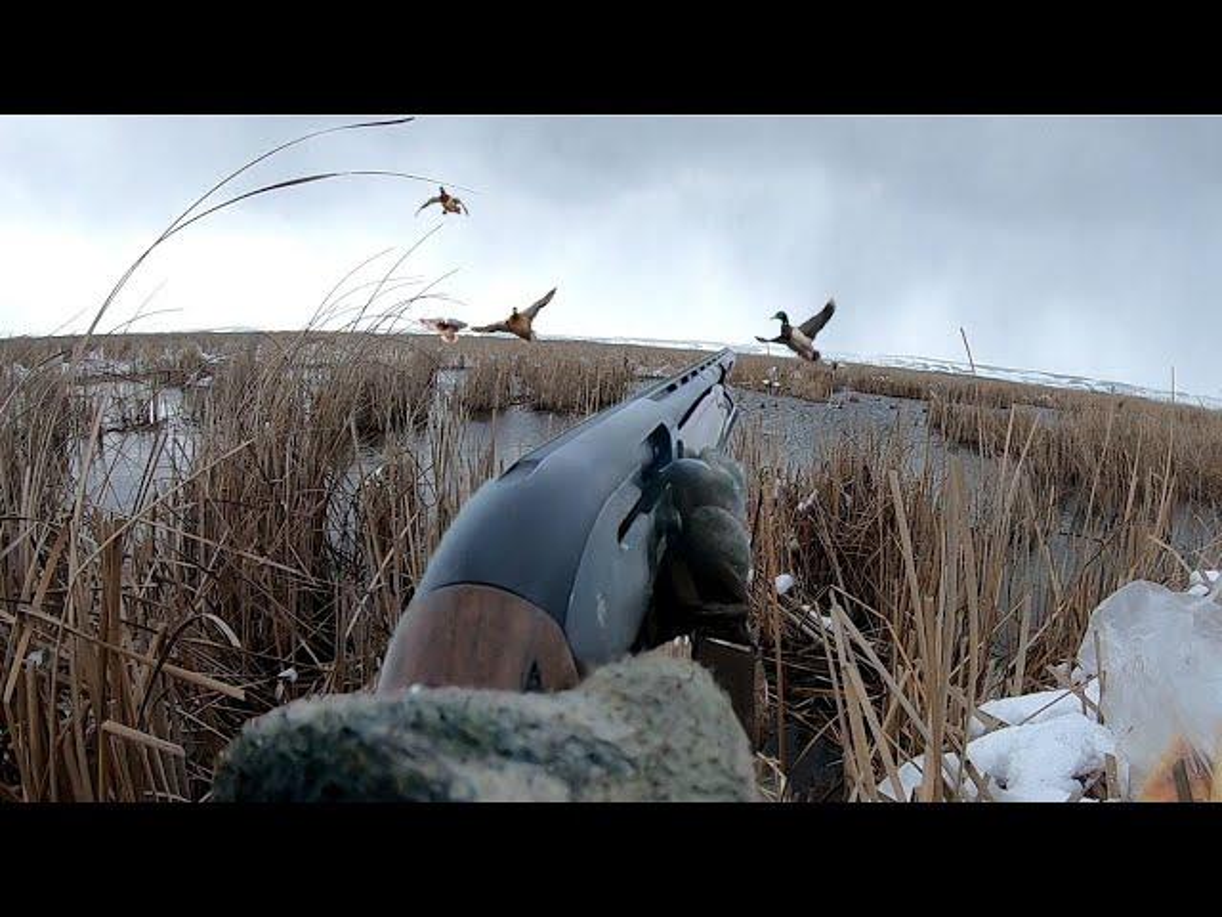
Depth to the wooden gun stock, please.
A: 10.8 cm
B: 6.3 cm
C: 18.6 cm
-> C
